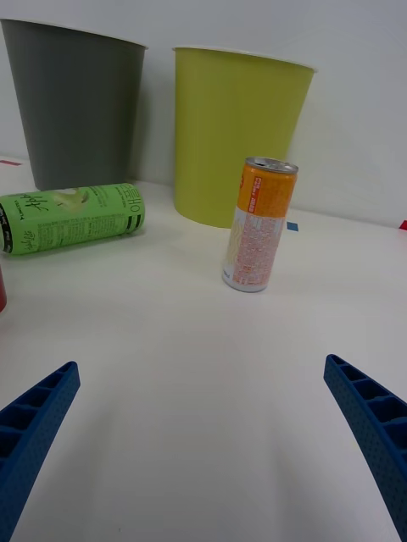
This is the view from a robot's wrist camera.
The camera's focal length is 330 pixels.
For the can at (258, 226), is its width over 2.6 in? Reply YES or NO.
NO
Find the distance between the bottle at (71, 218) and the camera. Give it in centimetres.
~36.5 cm
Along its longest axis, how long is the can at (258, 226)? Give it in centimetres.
~13.9 cm
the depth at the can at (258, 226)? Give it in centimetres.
~32.2 cm
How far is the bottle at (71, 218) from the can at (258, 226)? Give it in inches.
~8.0 in
